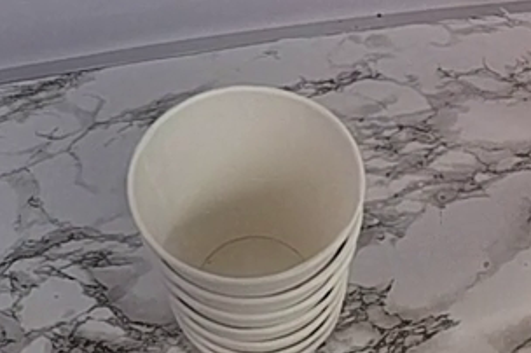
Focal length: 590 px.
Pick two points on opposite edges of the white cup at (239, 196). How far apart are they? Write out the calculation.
Real span ≈ 8.6 cm
Endpoints: (193, 284), (293, 95)
Apparent span = √((293 - 193)² + (284 - 95)²) = 214 px
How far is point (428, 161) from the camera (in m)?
0.488
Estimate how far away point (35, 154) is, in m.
0.492
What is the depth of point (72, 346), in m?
0.377
